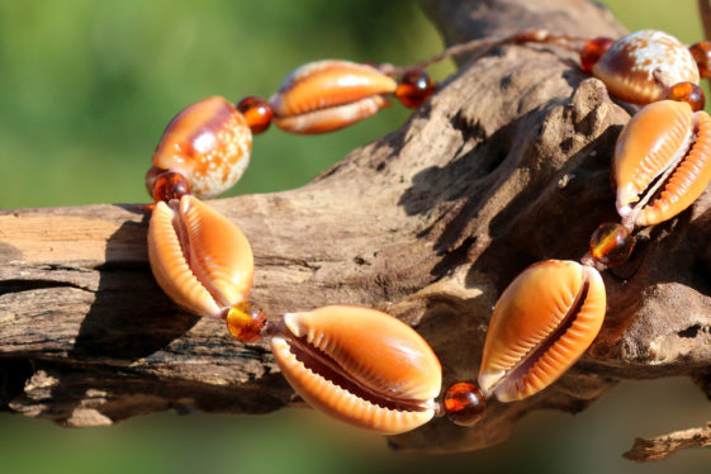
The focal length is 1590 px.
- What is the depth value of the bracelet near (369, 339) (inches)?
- It's 8.1 inches away.
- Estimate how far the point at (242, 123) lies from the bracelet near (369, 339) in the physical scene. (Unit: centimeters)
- It's about 5.7 centimeters.
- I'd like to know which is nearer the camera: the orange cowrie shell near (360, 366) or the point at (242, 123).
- The orange cowrie shell near (360, 366) is in front.
